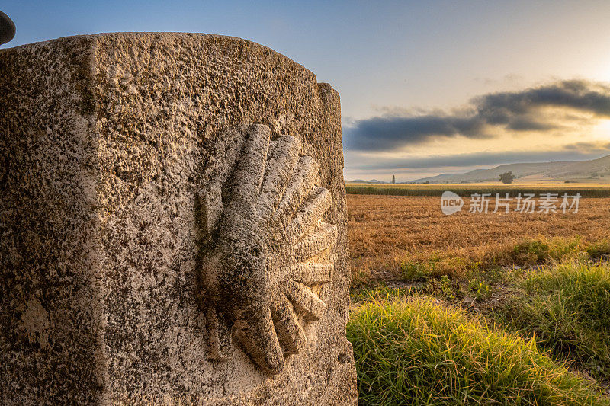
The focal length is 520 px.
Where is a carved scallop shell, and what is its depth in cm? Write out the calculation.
Location: (267, 251)
Endpoints: (258, 363), (267, 128)
Size in pixels = √((267 − 258)² + (363 − 128)²) = 235 px
Real size ≈ 23.0 cm
Distance = focal length × real size ÷ size in pixels = 520 × 23.0 ÷ 235 = 50.9 cm
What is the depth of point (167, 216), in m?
0.487
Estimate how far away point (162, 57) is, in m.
0.489
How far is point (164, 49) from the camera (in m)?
0.489
